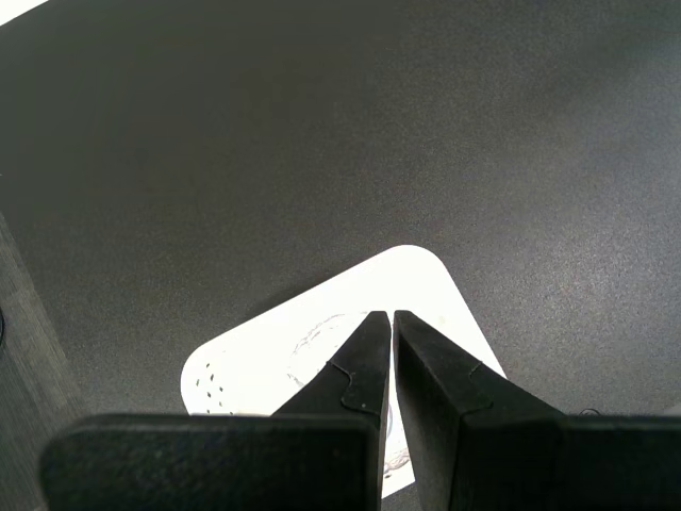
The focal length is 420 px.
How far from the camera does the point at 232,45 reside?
0.360 meters

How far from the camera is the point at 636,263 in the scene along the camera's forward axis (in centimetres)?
31.8

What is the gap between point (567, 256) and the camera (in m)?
0.321

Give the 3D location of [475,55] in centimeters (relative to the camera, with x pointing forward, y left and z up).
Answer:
(35.2, -11.4, 16.8)

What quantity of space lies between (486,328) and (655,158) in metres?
0.196

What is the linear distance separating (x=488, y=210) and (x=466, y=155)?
4.8 centimetres

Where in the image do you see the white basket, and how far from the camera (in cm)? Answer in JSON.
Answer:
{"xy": [267, 361], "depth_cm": 31.8}

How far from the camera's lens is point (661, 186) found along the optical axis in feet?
1.075

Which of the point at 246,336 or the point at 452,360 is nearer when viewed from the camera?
the point at 452,360

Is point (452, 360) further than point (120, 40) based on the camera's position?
No

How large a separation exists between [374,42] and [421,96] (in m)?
0.065

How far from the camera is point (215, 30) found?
36.4 cm

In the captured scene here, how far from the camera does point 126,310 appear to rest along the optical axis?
0.325 metres

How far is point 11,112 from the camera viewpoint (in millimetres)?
359

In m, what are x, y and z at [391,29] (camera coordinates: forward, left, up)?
(0.360, -0.043, 0.195)

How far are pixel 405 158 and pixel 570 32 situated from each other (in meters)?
0.182

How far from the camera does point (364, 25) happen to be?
0.361m
